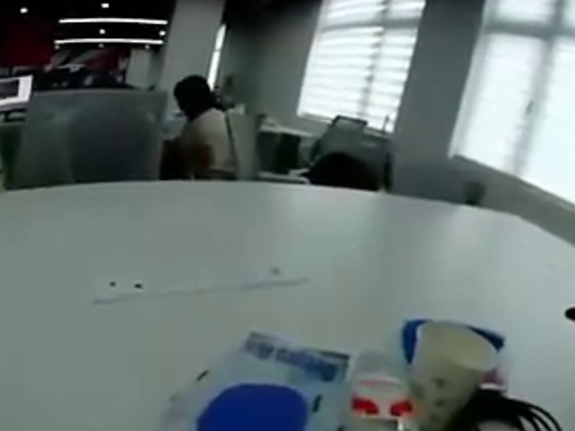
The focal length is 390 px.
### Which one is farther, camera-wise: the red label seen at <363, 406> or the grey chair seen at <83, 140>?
The grey chair is further away.

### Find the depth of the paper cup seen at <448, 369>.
Estimated at 27.2 centimeters.

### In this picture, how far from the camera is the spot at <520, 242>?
91.3 centimeters from the camera.

